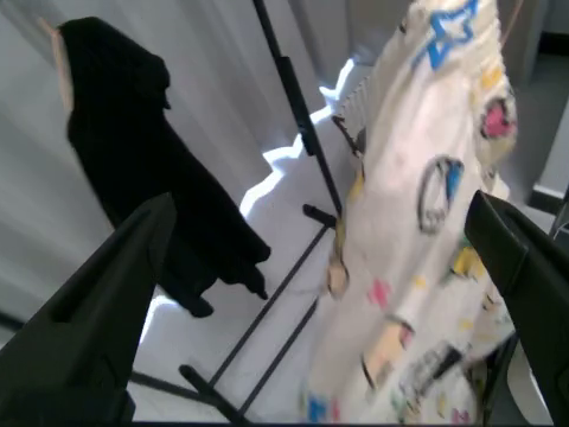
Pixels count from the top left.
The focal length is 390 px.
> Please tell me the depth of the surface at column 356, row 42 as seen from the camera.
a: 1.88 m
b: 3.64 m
a
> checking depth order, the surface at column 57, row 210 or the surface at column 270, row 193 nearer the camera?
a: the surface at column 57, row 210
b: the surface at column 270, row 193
a
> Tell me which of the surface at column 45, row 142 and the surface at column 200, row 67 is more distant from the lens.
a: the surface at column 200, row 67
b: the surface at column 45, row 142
a
